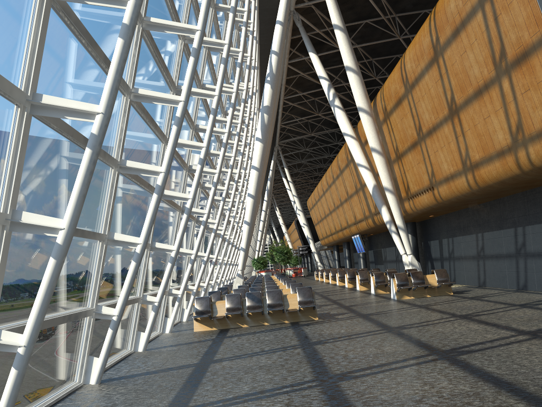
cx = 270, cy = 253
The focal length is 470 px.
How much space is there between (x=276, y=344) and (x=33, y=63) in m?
6.24

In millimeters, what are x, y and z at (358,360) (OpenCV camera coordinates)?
(1279, 1562, 6857)

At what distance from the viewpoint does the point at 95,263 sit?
6.94m

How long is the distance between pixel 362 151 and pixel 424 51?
28.2ft

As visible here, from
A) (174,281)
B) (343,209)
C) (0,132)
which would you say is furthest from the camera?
(343,209)

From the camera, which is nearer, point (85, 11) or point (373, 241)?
point (85, 11)

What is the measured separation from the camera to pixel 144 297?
9.72m

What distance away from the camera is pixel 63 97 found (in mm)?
5167

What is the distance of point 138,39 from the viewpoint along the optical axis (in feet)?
23.3

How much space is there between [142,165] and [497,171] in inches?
366

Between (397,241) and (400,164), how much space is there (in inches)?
158

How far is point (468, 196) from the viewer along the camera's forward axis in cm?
1452

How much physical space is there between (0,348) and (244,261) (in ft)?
51.4

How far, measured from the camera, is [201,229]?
40.8 ft

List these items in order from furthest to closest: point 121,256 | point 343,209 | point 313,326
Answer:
1. point 343,209
2. point 313,326
3. point 121,256

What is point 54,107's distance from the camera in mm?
4383

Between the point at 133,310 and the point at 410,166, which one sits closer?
the point at 133,310

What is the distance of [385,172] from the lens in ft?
63.4

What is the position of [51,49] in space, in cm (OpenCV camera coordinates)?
(-223, -208, 474)

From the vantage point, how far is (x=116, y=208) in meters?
7.47

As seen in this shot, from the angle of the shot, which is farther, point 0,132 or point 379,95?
point 379,95

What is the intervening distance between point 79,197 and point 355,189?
78.3 feet

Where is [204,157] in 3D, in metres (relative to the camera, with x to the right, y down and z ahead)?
(-1.39, -2.03, 9.77)
